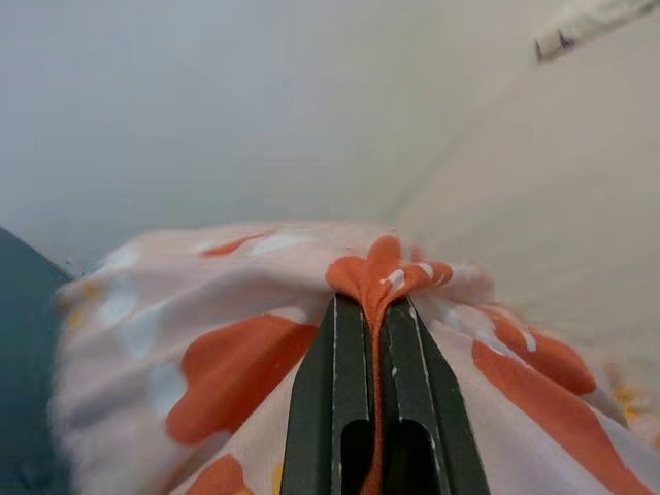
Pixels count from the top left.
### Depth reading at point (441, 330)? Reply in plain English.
Its depth is about 115 mm.

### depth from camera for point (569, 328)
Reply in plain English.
About 445 mm.

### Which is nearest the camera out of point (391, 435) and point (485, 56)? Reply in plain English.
Point (391, 435).

